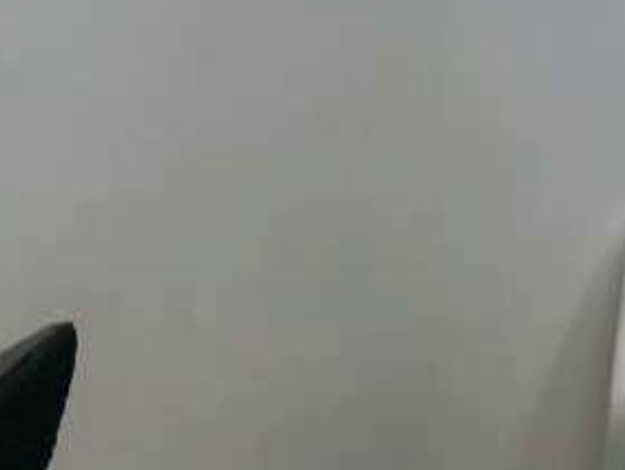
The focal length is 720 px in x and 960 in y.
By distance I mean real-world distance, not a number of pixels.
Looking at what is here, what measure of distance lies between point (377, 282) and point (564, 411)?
0.407 ft

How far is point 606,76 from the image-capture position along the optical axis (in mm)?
399

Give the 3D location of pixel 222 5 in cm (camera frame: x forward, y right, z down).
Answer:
(38.7, -4.6, -8.8)

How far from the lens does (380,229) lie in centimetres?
40.3

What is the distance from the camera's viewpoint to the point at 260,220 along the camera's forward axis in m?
0.400

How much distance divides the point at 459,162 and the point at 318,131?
0.257 ft

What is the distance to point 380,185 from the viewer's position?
15.77 inches

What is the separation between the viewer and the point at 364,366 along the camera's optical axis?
1.349 ft

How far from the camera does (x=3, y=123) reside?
388mm

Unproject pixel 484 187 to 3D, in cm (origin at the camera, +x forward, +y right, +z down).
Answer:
(40.3, 9.4, -1.8)

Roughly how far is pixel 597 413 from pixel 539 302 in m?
0.061

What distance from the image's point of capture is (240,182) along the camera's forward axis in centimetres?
39.7

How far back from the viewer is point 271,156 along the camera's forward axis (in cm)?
39.6

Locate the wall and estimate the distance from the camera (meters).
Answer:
(260, 145), 0.395 meters

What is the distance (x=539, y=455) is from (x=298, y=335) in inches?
6.02
